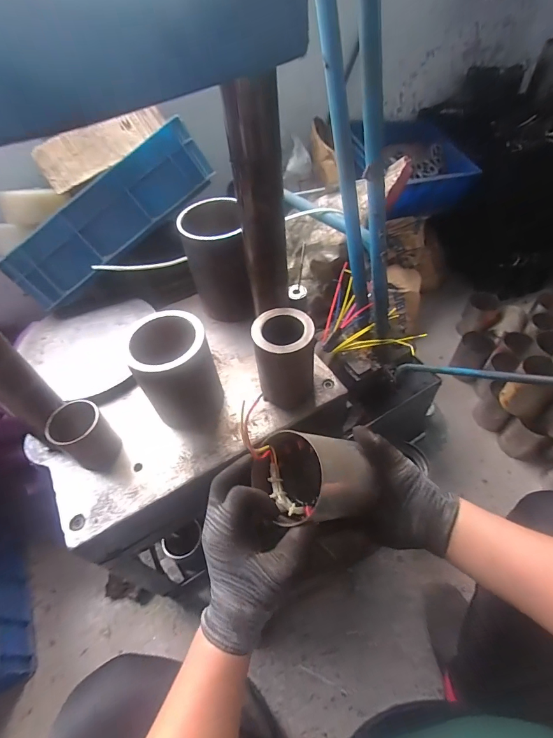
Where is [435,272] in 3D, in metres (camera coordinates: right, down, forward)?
(0.588, -0.357, 1.352)

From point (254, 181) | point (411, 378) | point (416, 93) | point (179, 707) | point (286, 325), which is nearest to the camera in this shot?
point (179, 707)

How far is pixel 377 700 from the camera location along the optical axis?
690 millimetres

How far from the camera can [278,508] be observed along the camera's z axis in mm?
389

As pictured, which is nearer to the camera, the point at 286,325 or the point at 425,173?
the point at 286,325

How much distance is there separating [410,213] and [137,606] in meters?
1.278

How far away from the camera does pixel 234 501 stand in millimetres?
353

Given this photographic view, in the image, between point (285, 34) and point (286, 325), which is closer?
point (285, 34)

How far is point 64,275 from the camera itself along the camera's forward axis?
27.41 inches

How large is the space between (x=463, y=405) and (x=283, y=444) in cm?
81.6

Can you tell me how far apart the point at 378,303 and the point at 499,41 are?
4.242 feet

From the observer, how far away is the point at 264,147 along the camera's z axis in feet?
1.419

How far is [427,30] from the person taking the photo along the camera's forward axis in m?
1.103

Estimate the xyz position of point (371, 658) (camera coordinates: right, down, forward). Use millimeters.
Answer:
(191, 578, 732)

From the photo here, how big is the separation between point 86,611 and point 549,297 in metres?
1.544

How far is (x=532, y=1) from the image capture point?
1192mm

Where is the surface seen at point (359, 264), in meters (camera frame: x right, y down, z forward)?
(0.154, -0.194, 0.677)

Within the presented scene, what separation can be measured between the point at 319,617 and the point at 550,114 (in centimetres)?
162.6

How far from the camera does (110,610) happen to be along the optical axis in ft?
2.638

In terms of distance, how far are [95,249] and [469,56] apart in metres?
1.405

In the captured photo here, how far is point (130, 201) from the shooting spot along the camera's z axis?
0.679 metres

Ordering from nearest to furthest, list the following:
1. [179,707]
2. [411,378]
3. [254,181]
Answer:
1. [179,707]
2. [254,181]
3. [411,378]
